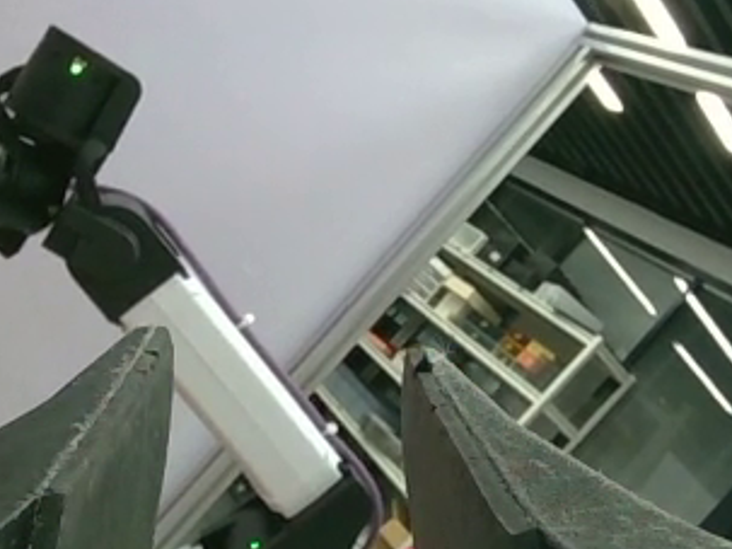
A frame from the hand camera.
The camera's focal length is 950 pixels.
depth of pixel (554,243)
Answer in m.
That's 5.306 metres.
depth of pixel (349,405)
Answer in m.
That's 5.340 metres.
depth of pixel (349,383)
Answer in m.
That's 5.470 metres.
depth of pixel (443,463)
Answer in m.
That's 0.105 metres.
